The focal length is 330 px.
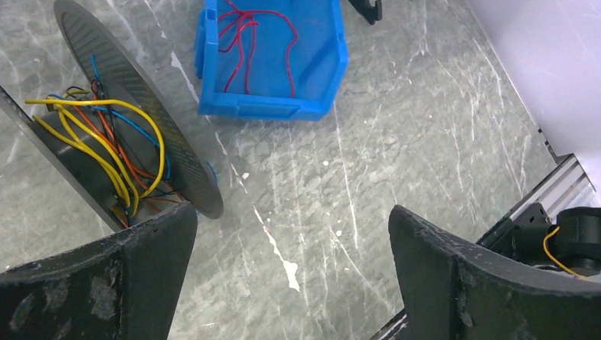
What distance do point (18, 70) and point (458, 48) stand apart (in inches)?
26.21

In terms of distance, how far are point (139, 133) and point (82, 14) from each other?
8.0 cm

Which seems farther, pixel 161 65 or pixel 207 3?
pixel 161 65

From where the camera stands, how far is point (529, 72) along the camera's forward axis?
2.249ft

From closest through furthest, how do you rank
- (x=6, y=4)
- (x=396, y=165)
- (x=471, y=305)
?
(x=471, y=305) < (x=6, y=4) < (x=396, y=165)

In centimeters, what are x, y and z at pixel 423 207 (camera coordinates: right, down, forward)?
(18.7, 5.7, 49.6)

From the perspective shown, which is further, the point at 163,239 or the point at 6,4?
the point at 6,4

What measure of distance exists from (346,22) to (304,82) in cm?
16.0

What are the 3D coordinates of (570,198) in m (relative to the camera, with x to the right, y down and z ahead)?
(0.539, 0.057, 0.643)

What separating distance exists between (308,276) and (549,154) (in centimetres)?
57.8

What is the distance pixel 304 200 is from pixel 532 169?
483 mm

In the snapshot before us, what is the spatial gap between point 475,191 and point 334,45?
0.359m

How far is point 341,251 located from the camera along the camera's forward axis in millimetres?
428

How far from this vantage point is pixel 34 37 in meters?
0.351

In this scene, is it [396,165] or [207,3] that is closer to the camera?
[207,3]

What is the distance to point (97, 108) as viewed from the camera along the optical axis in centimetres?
22.8

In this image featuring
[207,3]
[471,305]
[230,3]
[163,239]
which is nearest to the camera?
[471,305]

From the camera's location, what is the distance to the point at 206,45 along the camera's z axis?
1.009 feet

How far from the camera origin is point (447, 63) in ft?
1.964

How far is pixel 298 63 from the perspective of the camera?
1.511 ft

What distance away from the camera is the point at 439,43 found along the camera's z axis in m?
0.604

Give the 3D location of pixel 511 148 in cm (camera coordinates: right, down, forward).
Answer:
(39.8, -4.0, 61.1)

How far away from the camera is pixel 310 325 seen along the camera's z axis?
389 millimetres
